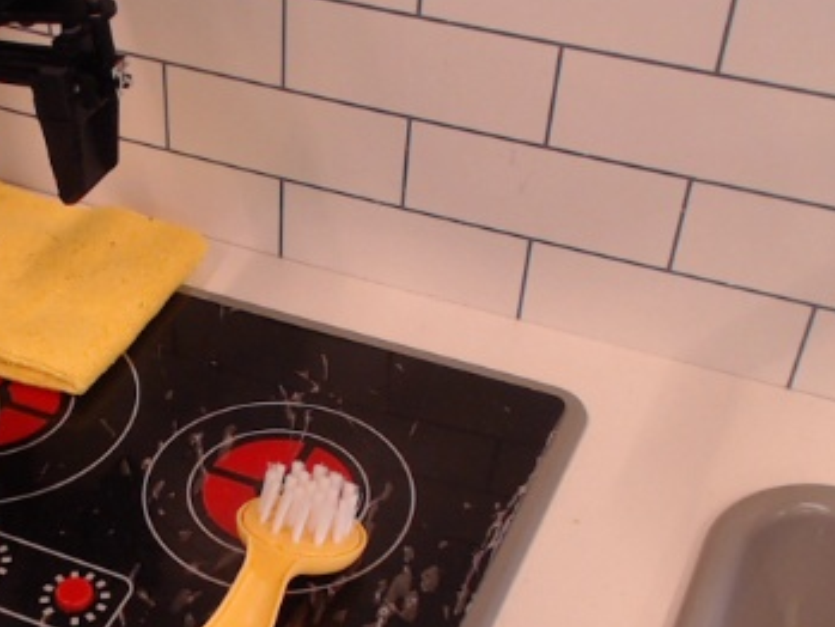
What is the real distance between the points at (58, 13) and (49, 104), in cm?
2.8
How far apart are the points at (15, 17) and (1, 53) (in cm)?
2.4
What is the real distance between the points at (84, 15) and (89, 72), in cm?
2.0
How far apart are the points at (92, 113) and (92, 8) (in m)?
0.034
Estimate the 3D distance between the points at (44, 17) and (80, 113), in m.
0.031
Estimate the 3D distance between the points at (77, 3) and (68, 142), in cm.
4.3
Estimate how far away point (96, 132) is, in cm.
48.5
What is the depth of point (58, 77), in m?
0.449
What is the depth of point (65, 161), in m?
0.473
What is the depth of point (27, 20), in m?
0.447
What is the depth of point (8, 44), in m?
0.474
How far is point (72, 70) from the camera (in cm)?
45.0
